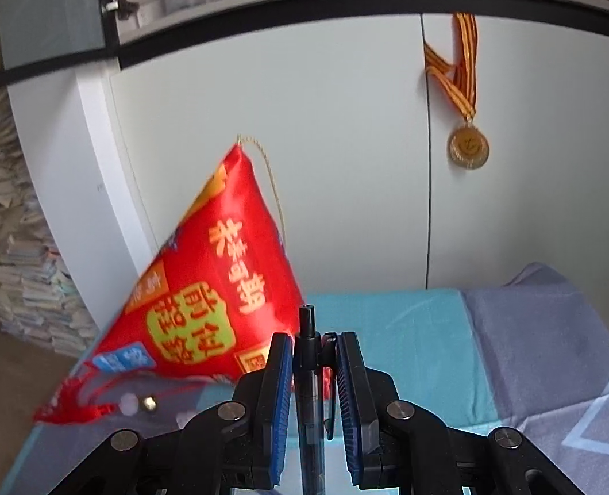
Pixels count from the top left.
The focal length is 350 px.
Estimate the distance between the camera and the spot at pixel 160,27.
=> Around 47.0 cm
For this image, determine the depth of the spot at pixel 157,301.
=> Around 24.2 cm
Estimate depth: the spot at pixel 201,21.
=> Around 46.4 cm
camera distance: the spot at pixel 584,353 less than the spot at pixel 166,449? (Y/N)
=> N
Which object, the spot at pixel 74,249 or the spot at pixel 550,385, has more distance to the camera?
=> The spot at pixel 74,249
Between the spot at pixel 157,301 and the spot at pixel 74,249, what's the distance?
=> Around 56.9 cm
